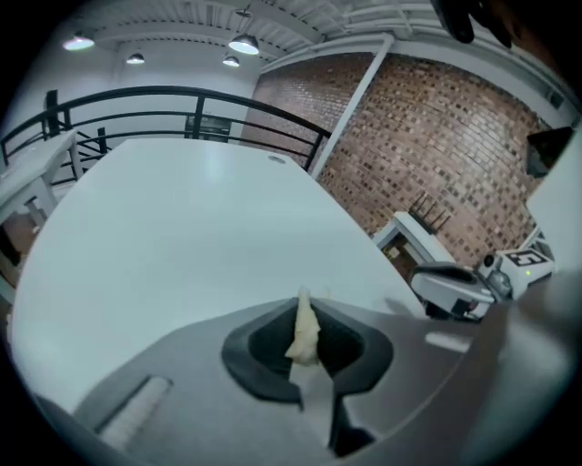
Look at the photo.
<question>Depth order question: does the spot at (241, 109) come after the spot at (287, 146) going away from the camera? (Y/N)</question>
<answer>Y</answer>
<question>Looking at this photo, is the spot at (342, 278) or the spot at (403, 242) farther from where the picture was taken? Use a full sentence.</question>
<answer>Comparing the spot at (403, 242) and the spot at (342, 278), the more distant object is the spot at (403, 242).</answer>
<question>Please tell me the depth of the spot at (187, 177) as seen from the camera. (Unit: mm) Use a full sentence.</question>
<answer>The distance between the lens and the spot at (187, 177) is 200mm.</answer>
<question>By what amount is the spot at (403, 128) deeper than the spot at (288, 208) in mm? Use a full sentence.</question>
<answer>The depth of the spot at (403, 128) exceeds that of the spot at (288, 208) by 685mm.</answer>
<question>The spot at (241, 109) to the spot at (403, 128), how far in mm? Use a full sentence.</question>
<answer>The spot at (241, 109) and the spot at (403, 128) sit about 5750mm from each other.</answer>
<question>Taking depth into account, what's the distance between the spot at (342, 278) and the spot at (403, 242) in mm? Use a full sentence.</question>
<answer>The actual distance between the spot at (342, 278) and the spot at (403, 242) is close to 1314mm.</answer>
